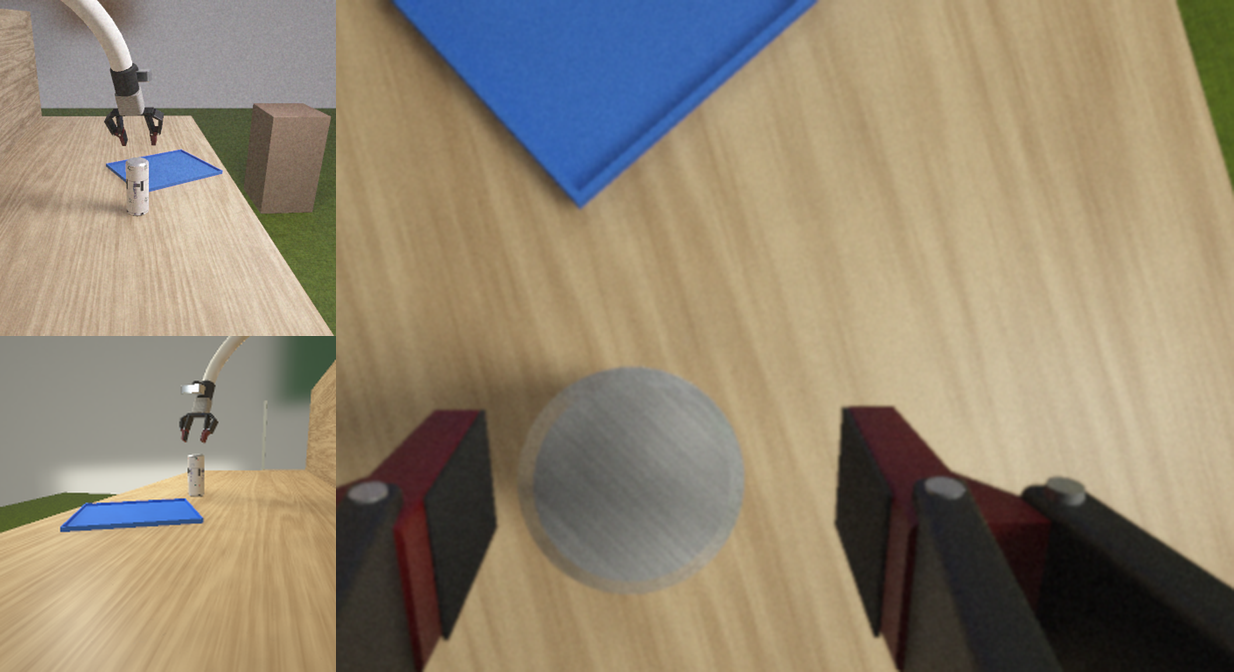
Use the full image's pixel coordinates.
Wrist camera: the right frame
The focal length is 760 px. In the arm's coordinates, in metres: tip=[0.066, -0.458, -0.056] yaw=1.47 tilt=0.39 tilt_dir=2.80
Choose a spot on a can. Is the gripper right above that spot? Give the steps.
Can: pixel (632, 480)
Spot straight below the gripper: (651, 449)
Error right in the picture ~ -0.005 m
Error up in the picture ~ -0.008 m
Picture right, in the arm's axes = (cos(yaw), sin(yaw)) = (cos(1.47), sin(1.47)) = (0.101, 0.995)
Picture up, in the arm's axes = (-sin(yaw), cos(yaw)) = (-0.995, 0.101)
Move = error right * picture right + error up * picture up = -0.005 * (0.101, 0.995) + (-0.008) * (-0.995, 0.101) = (0.007, -0.006) m
New position = tip + move = (0.066, -0.458) + (0.007, -0.006) = (0.073, -0.464) m
Length of the move = sqrt(0.007**2 + (-0.006)**2) = 0.009 m
Lined up (within 0.02 m)? 0.009 < 0.02, so yes
